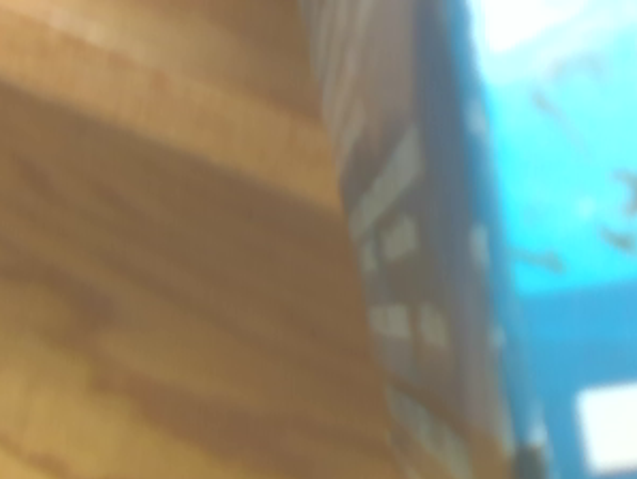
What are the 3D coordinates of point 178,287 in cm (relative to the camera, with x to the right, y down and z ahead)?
(-6.8, 2.3, 62.2)

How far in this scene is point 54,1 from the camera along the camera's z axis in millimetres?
241

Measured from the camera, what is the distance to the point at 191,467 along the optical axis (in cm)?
56.7

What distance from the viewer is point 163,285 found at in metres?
0.620

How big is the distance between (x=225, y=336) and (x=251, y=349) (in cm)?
1.4

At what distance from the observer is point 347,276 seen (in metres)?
0.657

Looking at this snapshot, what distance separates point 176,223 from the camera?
645 millimetres

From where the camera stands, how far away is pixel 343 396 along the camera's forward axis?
24.17 inches

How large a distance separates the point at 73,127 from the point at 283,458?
0.676ft

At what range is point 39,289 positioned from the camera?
59.7 cm

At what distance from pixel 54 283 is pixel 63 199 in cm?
5.0

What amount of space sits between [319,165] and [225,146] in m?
0.018

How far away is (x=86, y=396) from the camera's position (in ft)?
1.875

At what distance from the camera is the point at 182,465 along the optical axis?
0.566 metres

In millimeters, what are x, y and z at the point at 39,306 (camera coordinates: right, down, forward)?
(-129, 31, 592)

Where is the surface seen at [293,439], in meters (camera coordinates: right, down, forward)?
(-0.011, 0.092, 0.592)
